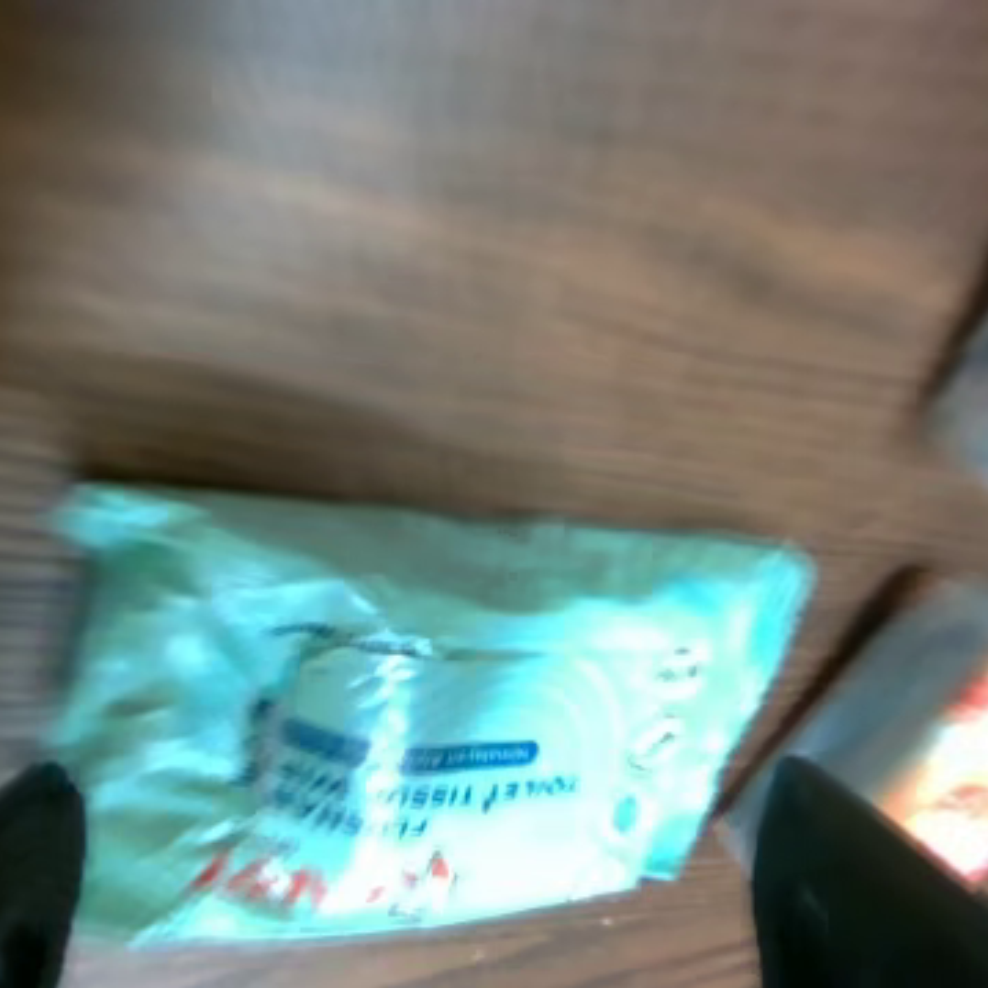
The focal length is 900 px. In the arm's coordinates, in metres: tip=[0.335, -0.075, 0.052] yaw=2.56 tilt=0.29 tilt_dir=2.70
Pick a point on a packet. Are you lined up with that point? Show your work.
Packet: pixel (408, 711)
Where the gripper would land: (315, 637)
Offset right in the picture ≈ 0.013 m
Offset up in the picture ≈ -0.015 m
Picture right, in the arm's axes = (cos(yaw), sin(yaw)) = (cos(2.56), sin(2.56)) = (-0.836, 0.549)
Picture up, in the arm's axes = (-sin(yaw), cos(yaw)) = (-0.549, -0.836)
Move = offset right × picture right + offset up × picture up = 0.013 × (-0.836, 0.549) + (-0.015) × (-0.549, -0.836) = (-0.003, 0.020) m
Target = tip + move = (0.335, -0.075) + (-0.003, 0.020) = (0.332, -0.055) m
Length of the move = √((-0.003)² + 0.020²) = 0.02022 m
Lined up (within 0.02 m)? 0.02022 ≥ 0.02, so no
